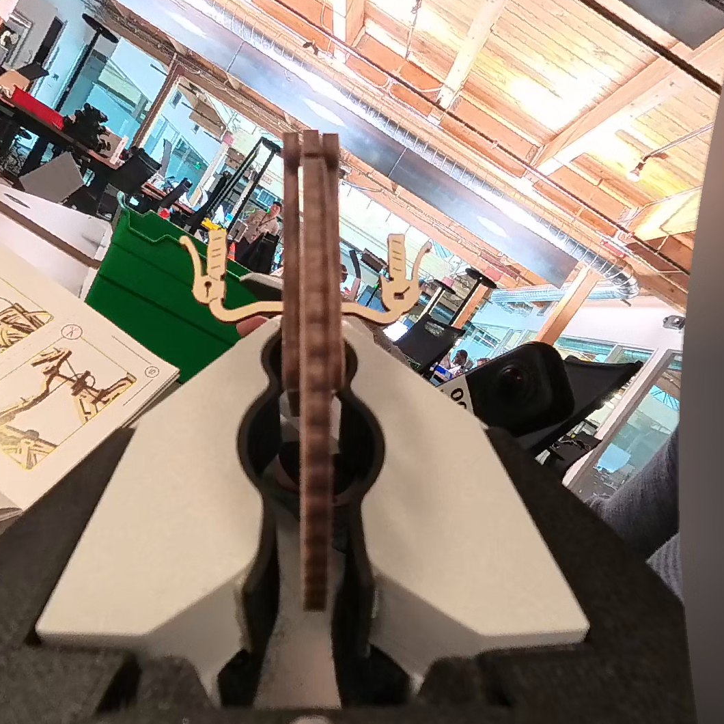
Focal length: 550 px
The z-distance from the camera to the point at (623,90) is 4.40 m.
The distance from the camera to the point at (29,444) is 0.21 m.
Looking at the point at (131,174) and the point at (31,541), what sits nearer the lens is the point at (31,541).
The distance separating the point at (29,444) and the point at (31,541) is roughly 0.16 m.
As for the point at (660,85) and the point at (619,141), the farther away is the point at (619,141).
